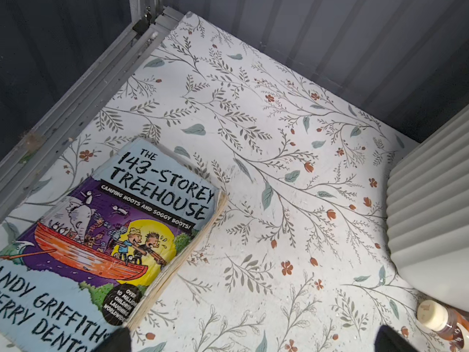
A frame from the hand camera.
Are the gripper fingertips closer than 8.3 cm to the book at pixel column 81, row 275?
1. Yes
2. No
2

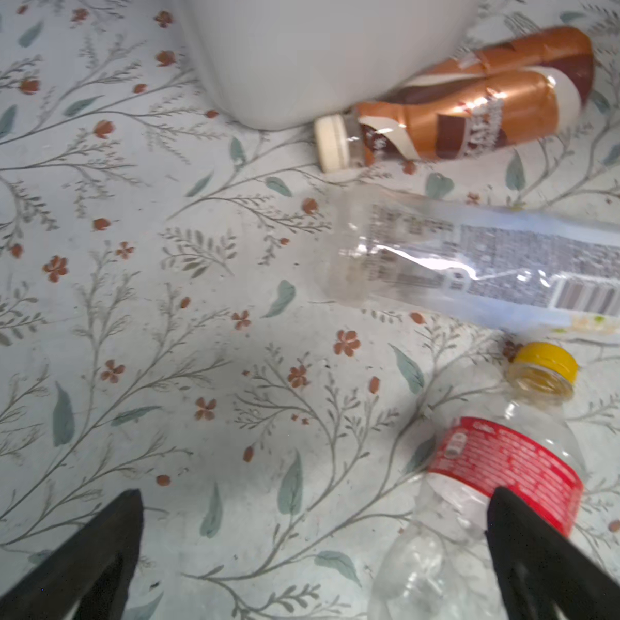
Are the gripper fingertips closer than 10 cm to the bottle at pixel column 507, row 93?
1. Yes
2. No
2

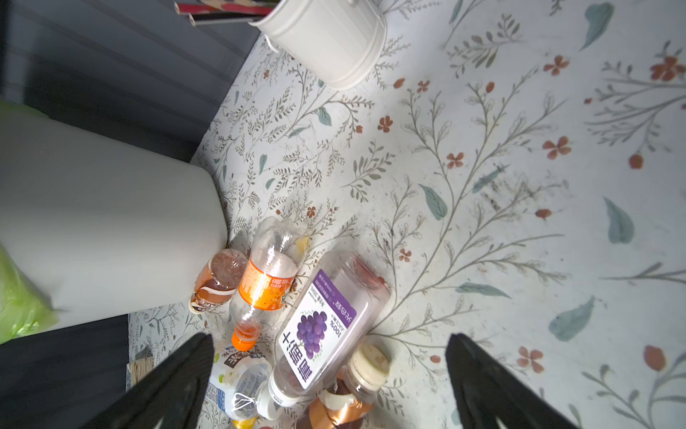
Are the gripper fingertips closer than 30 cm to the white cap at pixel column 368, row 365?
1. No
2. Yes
2

